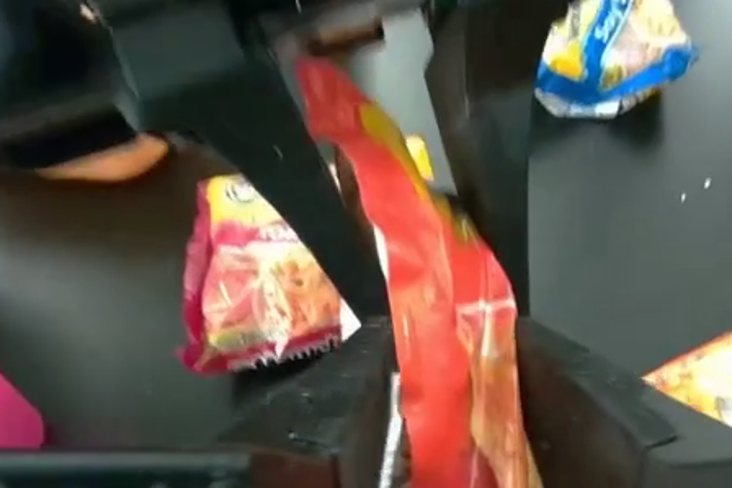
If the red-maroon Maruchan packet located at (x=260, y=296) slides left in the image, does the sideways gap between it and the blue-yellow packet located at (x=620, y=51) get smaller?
No
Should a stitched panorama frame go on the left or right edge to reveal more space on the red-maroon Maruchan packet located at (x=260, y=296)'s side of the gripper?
Left
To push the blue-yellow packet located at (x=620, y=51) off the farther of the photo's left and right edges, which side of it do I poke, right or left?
Right
